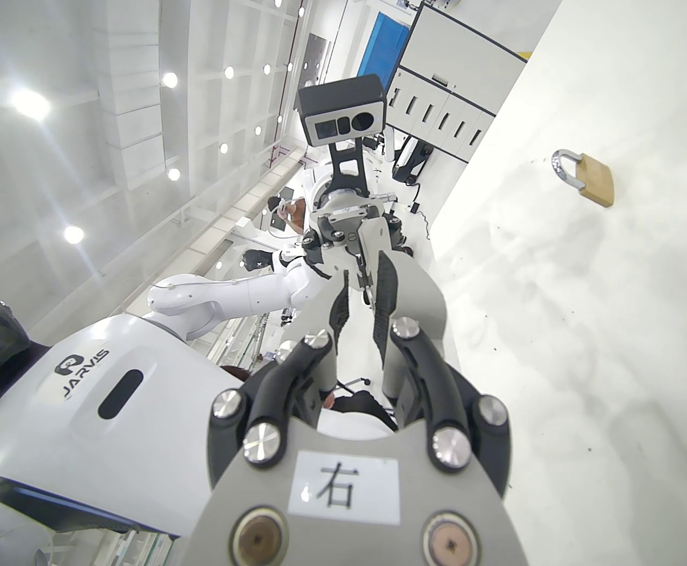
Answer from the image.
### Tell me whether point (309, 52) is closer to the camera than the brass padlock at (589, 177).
no

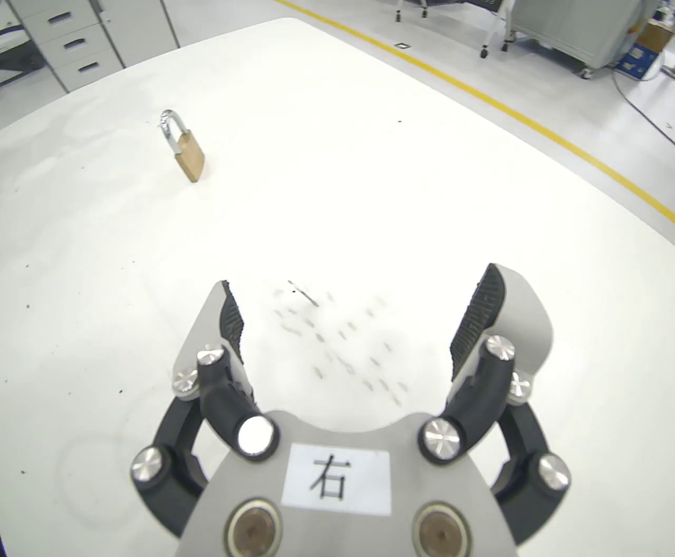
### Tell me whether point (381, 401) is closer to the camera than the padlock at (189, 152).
yes

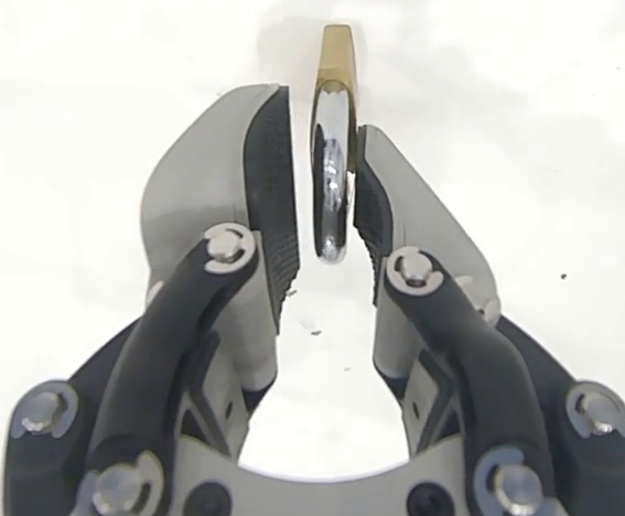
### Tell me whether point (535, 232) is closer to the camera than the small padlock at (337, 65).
no

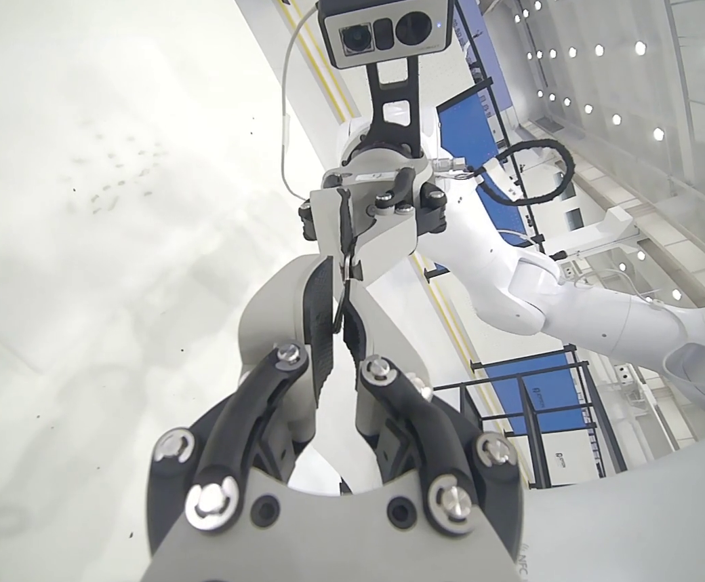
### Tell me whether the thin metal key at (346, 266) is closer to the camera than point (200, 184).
yes

